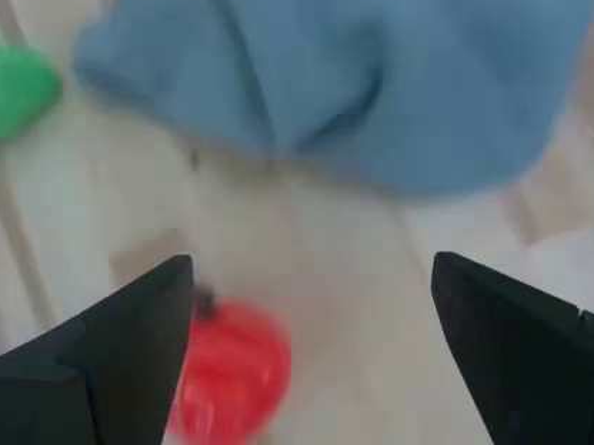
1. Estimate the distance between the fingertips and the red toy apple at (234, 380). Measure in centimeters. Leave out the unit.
7.4
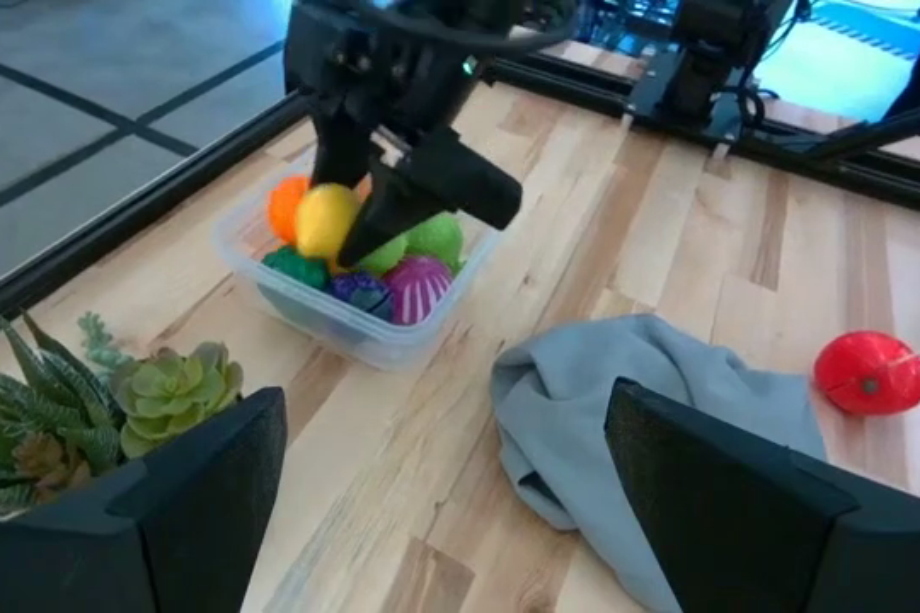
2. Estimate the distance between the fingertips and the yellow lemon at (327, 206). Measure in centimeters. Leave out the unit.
24.8
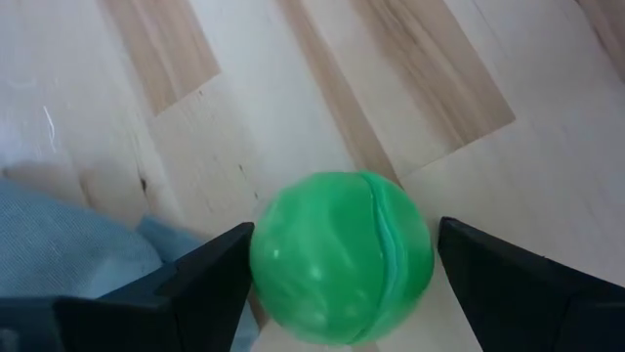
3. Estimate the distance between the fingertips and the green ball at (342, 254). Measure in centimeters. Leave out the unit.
3.2
